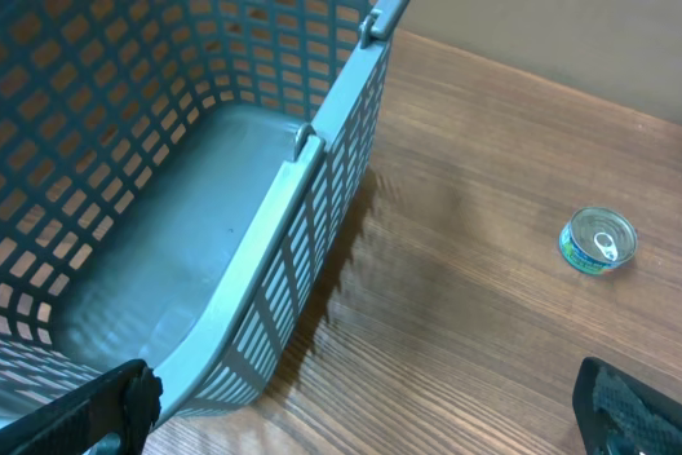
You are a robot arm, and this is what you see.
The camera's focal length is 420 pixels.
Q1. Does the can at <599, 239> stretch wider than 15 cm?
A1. Nope

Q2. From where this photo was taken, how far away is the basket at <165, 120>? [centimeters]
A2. Around 49.2 cm

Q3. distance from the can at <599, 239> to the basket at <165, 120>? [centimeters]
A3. Around 51.9 cm

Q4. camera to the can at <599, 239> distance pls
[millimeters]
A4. Around 468 mm

